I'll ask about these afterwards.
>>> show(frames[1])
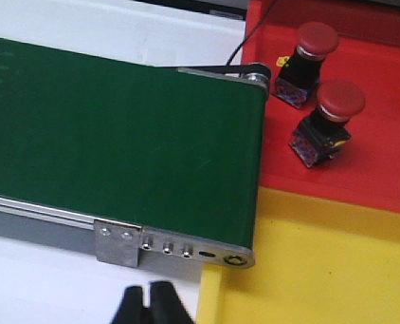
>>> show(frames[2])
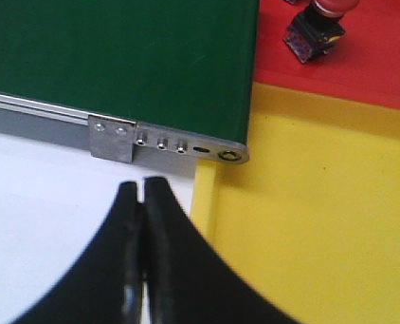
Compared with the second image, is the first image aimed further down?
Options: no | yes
no
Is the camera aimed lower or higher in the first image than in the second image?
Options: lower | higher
higher
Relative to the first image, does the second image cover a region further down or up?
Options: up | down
down
